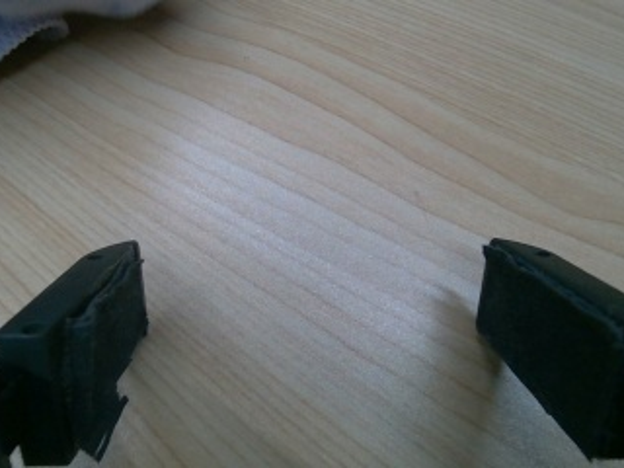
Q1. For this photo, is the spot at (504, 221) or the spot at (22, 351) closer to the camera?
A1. spot at (22, 351)

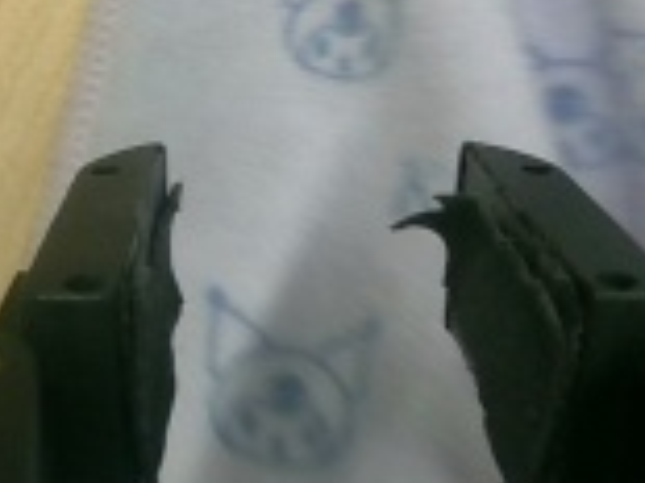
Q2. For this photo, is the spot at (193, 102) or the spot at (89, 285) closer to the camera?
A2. spot at (89, 285)

